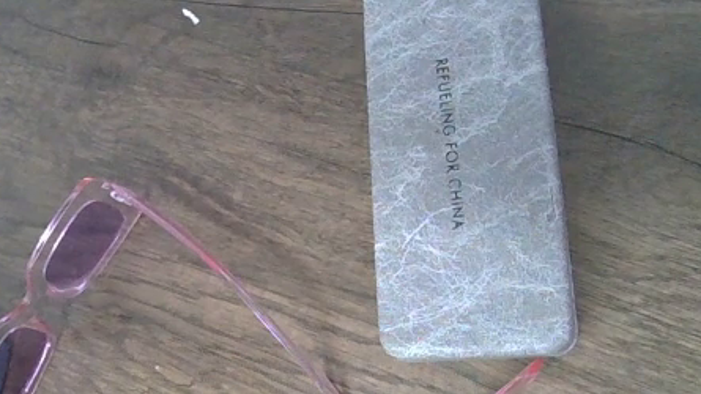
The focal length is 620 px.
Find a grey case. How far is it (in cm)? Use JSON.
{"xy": [470, 221], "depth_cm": 21.7}
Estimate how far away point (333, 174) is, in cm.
28.2
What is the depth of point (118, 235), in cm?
32.6
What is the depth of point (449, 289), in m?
0.22
